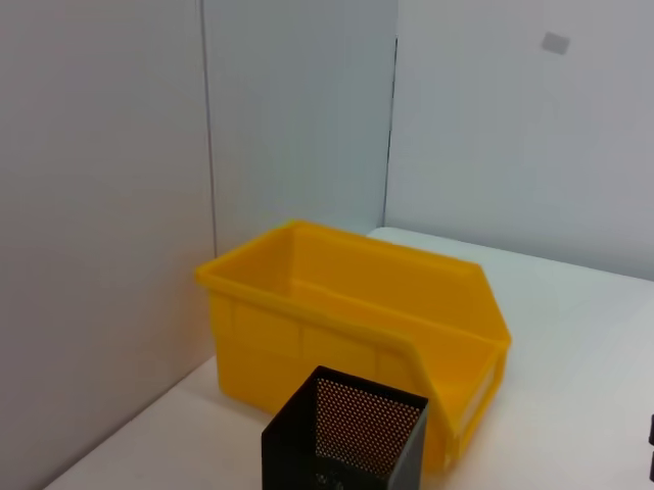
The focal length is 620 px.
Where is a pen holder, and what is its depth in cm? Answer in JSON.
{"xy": [347, 435], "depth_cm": 38.7}
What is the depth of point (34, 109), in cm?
36.8
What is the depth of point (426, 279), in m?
0.52
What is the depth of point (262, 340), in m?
0.47
